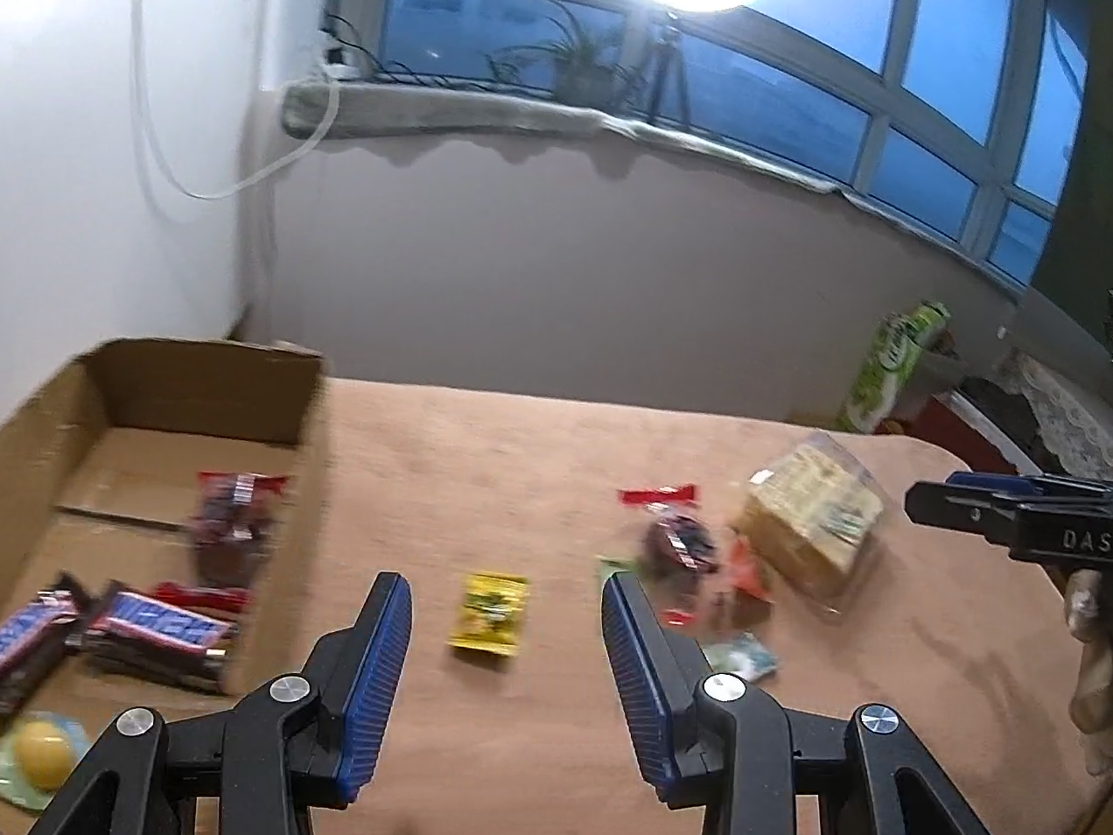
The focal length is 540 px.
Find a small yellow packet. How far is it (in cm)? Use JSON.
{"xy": [491, 611], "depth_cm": 23.1}
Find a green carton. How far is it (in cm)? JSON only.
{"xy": [903, 355], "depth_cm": 79.2}
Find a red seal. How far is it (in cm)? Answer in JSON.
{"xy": [680, 540], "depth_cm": 25.8}
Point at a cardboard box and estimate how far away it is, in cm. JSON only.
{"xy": [107, 400], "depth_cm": 26.8}
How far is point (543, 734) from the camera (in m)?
0.193
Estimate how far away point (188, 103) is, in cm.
38.8
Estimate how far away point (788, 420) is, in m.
0.964
